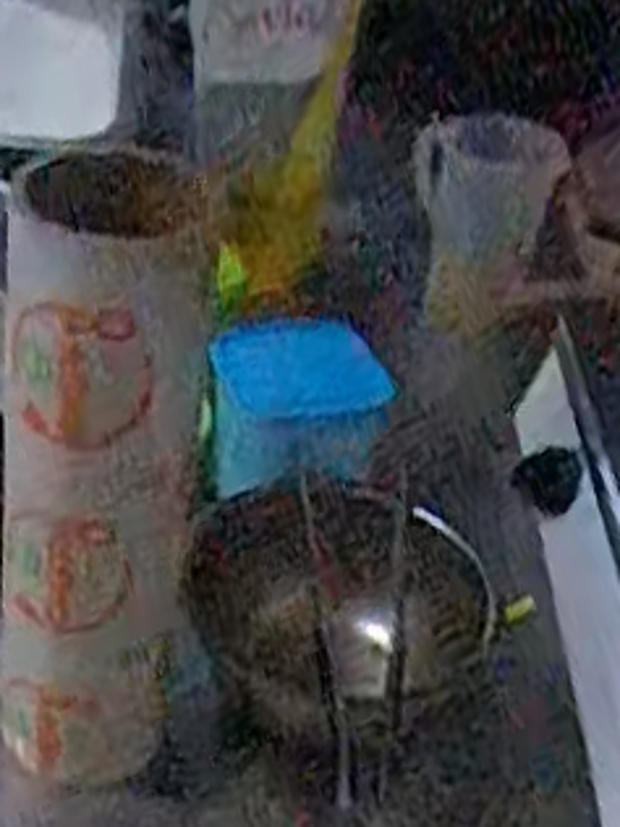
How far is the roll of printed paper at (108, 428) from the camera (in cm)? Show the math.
Opposite edges: (112, 146), (99, 785)
Physical size ≈ 31.5 cm
Apparent size = √((112 − 99)² + (785 − 146)²) = 639 px
Focal length ≈ 1480 px
Depth = focal length × physical size / apparent size = 1480 × 31.5 / 639 = 73.0 cm
